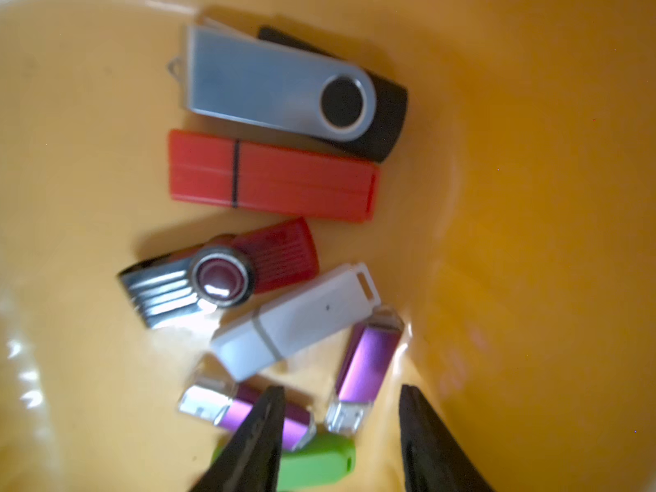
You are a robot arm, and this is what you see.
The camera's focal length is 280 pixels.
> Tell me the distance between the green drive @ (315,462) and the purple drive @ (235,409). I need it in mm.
42 millimetres
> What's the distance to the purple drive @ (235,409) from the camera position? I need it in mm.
99 millimetres
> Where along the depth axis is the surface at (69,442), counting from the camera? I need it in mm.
107 millimetres
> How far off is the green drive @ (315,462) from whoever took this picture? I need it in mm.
113 millimetres
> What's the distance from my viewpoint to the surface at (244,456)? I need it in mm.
68 millimetres
